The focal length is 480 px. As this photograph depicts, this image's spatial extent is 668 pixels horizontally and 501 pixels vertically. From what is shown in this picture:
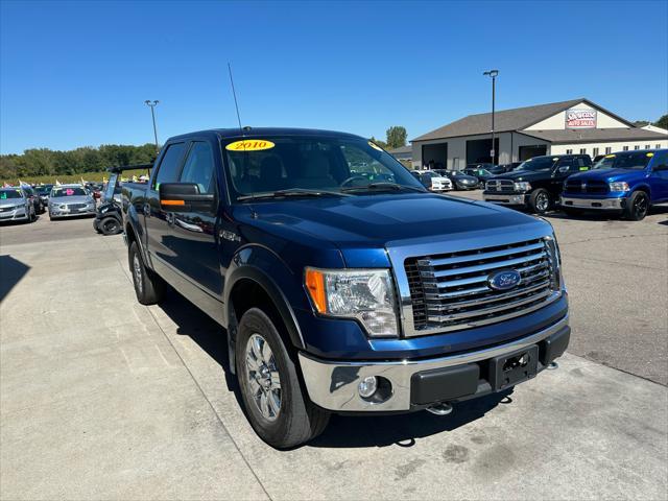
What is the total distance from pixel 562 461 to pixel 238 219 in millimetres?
2354

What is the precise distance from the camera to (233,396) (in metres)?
3.56

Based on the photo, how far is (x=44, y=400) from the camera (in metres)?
3.62

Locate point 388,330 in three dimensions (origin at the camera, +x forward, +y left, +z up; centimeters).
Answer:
(225, -26, -37)

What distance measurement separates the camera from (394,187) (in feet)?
12.0

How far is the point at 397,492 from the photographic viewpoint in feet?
8.09

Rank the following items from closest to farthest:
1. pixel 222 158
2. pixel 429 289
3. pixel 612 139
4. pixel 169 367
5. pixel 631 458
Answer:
pixel 429 289
pixel 631 458
pixel 222 158
pixel 169 367
pixel 612 139

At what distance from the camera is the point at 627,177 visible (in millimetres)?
12375

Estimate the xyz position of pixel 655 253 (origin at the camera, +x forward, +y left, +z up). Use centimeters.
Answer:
(832, -559, -5)

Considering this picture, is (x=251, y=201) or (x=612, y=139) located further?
(x=612, y=139)

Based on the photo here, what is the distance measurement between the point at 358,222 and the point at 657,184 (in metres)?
13.2

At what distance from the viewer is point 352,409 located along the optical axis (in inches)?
92.1

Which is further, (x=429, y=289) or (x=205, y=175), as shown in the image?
(x=205, y=175)

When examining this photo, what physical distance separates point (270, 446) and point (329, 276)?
1265 millimetres

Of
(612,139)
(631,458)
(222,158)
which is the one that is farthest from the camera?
(612,139)

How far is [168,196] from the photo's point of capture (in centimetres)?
315

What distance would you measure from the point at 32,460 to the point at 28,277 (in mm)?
6635

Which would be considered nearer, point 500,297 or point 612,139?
point 500,297

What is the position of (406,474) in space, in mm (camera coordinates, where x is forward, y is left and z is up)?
(2609, -395, -1218)

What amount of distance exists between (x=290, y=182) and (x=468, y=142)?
54.5 m

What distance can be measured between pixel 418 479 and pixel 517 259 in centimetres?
129

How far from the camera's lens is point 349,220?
2.60 m

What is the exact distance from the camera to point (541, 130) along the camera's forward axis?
49469 mm
